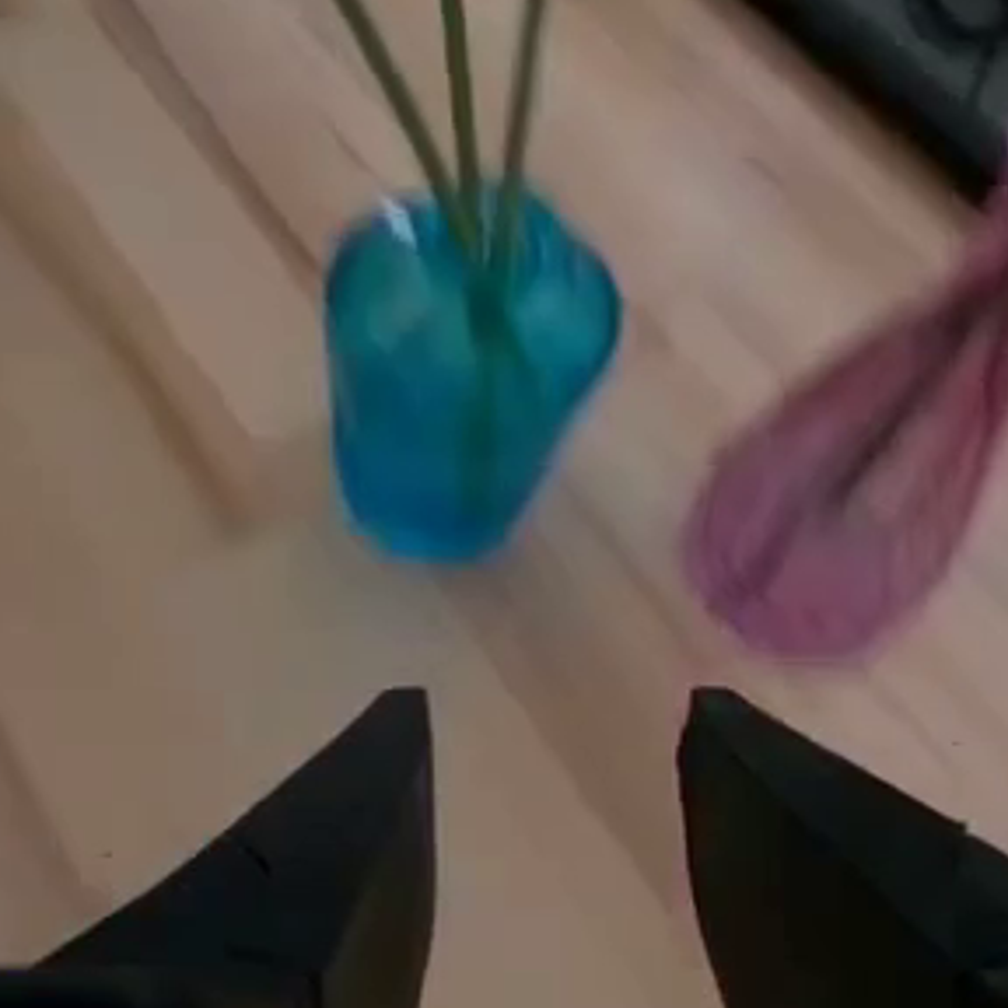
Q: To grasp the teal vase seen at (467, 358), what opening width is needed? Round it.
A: 6 centimeters or so.
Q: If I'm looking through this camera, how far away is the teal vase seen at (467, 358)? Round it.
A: Looks like 25 centimeters.
